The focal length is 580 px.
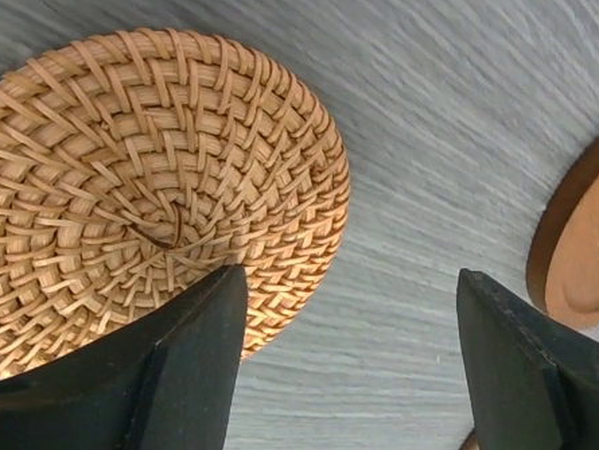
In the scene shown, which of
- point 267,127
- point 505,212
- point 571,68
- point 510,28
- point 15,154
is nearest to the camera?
point 15,154

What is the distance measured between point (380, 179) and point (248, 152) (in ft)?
0.16

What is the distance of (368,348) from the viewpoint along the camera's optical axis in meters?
0.21

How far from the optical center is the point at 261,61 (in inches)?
5.01

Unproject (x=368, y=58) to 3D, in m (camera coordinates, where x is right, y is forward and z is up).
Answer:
(0.018, 0.146, 0.042)

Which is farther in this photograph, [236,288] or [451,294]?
[451,294]

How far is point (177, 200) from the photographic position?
133 millimetres

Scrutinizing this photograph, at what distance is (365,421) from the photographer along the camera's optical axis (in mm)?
233

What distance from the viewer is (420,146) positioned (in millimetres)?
169

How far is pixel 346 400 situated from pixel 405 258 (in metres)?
0.06

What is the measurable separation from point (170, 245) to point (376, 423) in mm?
139

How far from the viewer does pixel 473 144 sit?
7.06 inches

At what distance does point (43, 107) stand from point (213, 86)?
3.3 cm

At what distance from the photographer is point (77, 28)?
0.11 metres

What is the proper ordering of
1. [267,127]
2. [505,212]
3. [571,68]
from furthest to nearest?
1. [505,212]
2. [571,68]
3. [267,127]

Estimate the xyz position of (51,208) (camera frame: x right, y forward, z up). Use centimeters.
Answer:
(-4.9, 12.2, 0.4)

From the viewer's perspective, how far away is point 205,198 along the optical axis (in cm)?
13.7

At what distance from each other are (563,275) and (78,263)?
0.18m

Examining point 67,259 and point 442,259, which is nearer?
point 67,259

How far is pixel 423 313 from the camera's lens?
213mm

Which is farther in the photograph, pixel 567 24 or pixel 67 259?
pixel 567 24

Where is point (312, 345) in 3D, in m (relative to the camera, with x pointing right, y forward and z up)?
(0.005, 0.194, -0.040)
